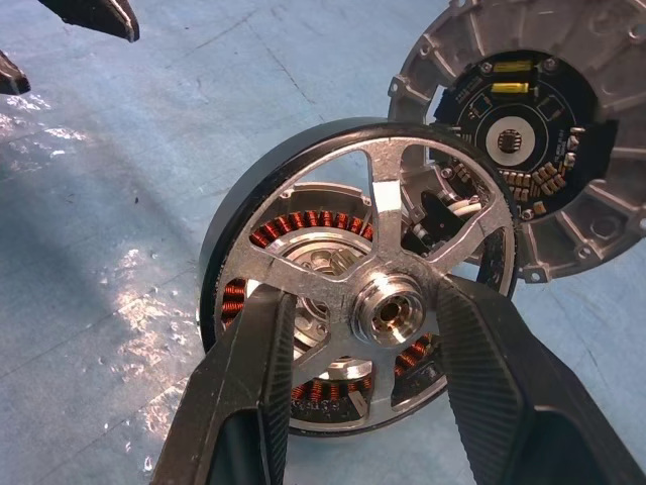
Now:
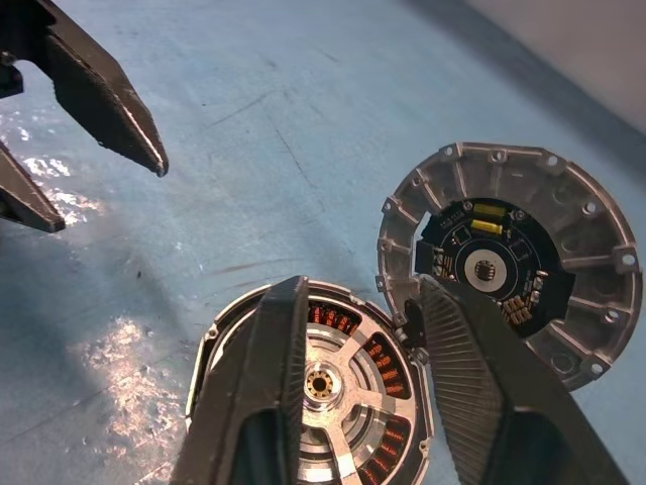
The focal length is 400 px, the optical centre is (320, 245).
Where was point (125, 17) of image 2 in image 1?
out of view
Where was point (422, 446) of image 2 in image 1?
hidden
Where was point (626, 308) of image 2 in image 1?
out of view
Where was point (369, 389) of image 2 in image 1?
hidden
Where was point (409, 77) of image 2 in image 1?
out of view
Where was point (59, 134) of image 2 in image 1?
[35, 68]
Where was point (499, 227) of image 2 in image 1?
[524, 86]
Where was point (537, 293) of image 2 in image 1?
[572, 155]
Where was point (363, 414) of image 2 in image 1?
hidden
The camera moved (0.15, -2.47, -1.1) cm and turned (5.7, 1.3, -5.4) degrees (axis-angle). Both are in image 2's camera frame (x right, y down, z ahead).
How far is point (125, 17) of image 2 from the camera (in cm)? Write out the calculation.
Same point in image 1: out of view, so can't triangulate
Depth ≈ 31.1 cm
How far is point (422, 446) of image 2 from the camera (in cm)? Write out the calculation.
Same point in image 1: hidden, so can't triangulate
Depth ≈ 15.0 cm
